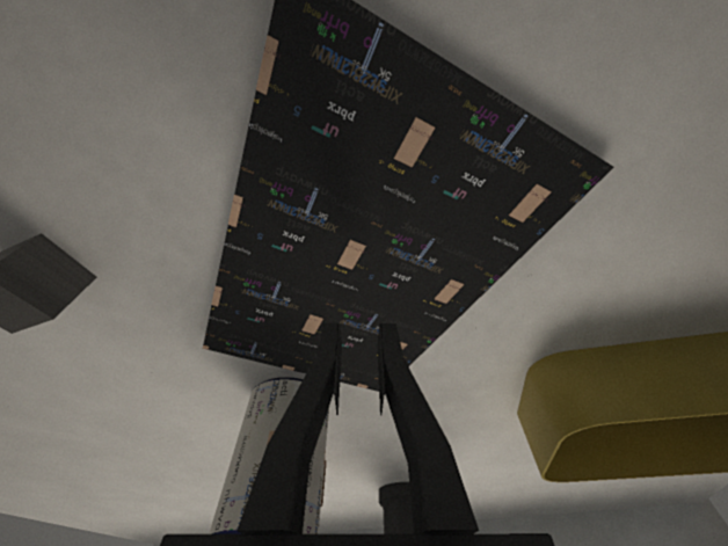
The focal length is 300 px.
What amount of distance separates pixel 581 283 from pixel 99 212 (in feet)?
0.939

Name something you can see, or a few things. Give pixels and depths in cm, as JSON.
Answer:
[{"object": "book", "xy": [377, 193], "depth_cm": 14.2}, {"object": "bin", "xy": [632, 395], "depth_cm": 20.5}, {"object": "cube", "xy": [34, 283], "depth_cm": 15.8}]

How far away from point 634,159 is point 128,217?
0.257 m

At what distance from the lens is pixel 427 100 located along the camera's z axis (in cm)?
11.7

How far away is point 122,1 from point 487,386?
33.0cm

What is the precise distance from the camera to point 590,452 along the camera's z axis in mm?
291

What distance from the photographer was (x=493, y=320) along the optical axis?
0.216 m

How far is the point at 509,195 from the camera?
0.470 feet

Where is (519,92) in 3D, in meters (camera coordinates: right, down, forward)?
(0.064, -0.075, 0.124)

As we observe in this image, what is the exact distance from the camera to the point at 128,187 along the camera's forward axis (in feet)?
0.493

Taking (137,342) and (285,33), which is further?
(137,342)

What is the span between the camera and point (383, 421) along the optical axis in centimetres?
32.3

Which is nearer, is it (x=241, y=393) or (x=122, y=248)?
(x=122, y=248)

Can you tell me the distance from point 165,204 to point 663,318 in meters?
0.331

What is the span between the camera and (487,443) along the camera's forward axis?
36.2cm

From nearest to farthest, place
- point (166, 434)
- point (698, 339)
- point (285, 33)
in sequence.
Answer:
point (285, 33)
point (698, 339)
point (166, 434)

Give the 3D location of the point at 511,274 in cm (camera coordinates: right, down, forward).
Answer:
(9.3, 0.1, 18.7)

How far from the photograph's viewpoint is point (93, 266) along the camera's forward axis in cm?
18.3
